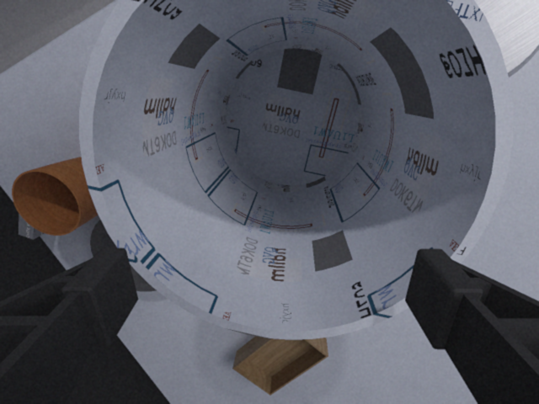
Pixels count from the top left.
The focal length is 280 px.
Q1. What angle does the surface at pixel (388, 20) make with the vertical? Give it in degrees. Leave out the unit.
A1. 0

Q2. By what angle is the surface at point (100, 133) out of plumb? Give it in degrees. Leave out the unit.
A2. 0

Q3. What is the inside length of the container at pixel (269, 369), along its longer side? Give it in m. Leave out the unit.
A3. 0.10

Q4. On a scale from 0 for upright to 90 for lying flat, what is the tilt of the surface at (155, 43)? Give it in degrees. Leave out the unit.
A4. 0

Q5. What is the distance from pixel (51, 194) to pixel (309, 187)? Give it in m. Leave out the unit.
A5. 0.25

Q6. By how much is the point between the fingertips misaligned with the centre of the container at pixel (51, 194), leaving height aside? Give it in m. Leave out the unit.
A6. 0.21

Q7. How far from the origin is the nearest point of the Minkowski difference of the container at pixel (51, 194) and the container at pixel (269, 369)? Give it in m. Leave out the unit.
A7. 0.23

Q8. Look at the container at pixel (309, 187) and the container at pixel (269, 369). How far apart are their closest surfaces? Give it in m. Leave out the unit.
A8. 0.15

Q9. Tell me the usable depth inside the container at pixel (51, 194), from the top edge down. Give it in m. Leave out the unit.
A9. 0.06

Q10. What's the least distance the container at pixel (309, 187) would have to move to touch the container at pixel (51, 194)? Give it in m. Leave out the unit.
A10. 0.12

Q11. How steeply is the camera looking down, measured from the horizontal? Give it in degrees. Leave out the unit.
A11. 68

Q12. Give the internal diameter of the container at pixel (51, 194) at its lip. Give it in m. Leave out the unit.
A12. 0.06

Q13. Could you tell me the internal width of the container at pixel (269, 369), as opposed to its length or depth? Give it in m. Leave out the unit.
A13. 0.06

